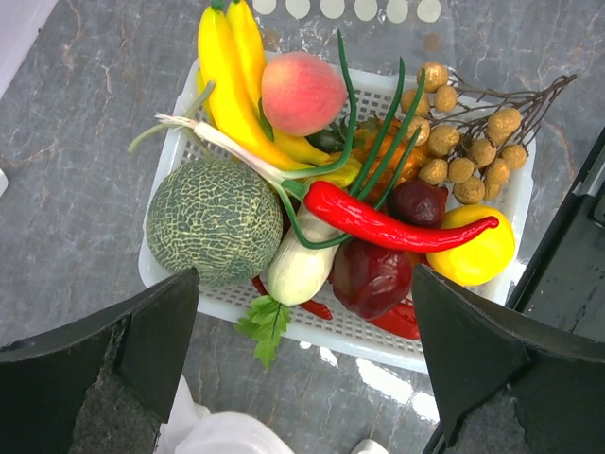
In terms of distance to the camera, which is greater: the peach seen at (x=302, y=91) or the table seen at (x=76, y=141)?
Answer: table
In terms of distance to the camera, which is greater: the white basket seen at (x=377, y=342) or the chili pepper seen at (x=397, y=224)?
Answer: white basket
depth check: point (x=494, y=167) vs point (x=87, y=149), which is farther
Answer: point (x=87, y=149)
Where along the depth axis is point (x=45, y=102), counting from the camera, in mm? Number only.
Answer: 490
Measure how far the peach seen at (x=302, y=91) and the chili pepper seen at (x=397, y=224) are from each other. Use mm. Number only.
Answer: 135
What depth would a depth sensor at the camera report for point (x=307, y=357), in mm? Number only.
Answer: 457
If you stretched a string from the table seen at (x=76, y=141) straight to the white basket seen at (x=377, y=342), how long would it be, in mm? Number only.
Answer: 456
